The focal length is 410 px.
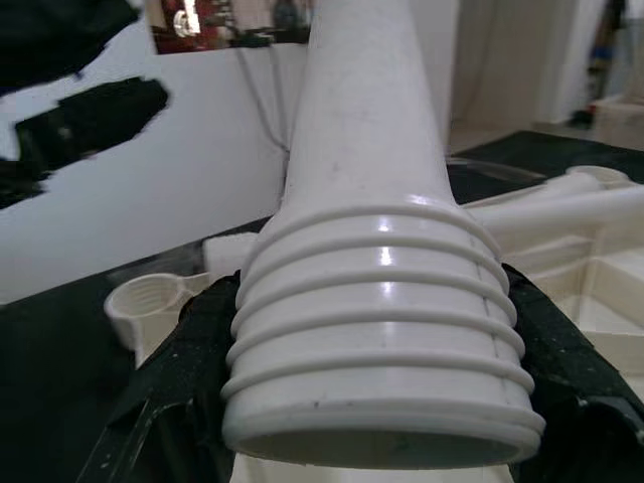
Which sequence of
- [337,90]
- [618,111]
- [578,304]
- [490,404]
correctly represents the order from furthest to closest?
[618,111], [578,304], [337,90], [490,404]

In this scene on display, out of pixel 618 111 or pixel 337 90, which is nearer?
pixel 337 90

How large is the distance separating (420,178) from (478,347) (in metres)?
0.031

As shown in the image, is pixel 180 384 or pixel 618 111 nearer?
pixel 180 384

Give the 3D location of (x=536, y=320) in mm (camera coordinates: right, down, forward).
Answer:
(38, 14, 71)

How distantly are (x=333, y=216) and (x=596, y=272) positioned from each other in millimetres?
334

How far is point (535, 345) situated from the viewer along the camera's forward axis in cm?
6.7

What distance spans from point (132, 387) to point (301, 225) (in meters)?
0.036

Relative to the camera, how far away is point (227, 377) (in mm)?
70

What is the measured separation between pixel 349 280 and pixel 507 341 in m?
0.027

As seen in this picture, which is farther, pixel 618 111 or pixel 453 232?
pixel 618 111

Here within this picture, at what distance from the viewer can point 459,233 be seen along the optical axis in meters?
0.069

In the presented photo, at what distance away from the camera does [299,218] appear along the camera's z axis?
0.222 ft

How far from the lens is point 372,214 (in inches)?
2.59

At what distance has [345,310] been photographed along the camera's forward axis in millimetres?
57

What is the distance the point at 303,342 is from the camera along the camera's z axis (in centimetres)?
5.9

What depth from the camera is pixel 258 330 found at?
0.063 m

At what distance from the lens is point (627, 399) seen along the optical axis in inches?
2.21

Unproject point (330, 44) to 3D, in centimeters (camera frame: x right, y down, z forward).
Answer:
(0.2, -4.7, 10.0)

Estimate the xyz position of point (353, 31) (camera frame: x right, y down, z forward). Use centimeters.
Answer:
(0.8, -5.0, 9.8)

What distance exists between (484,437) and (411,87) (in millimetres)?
69

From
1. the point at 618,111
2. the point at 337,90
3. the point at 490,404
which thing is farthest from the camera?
the point at 618,111

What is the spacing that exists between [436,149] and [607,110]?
1.050m
